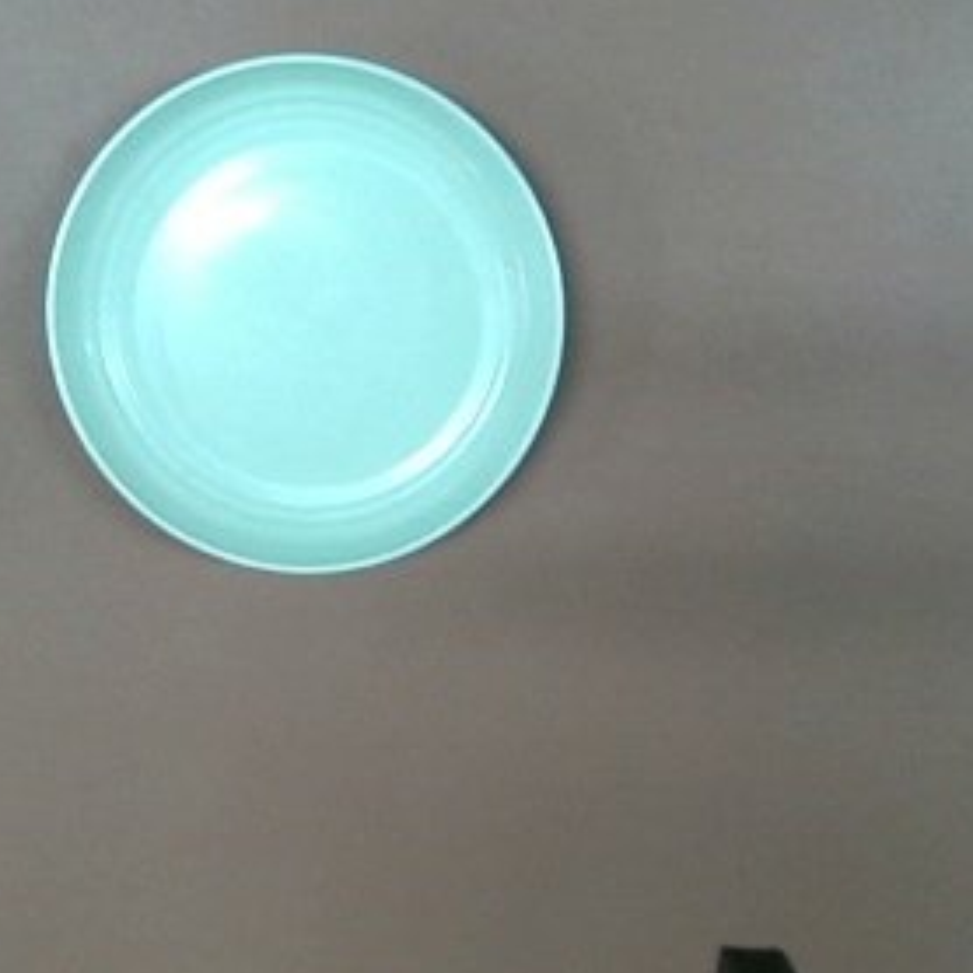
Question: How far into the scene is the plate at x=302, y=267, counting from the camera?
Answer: 53.6cm.

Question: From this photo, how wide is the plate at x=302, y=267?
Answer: 19.8cm.

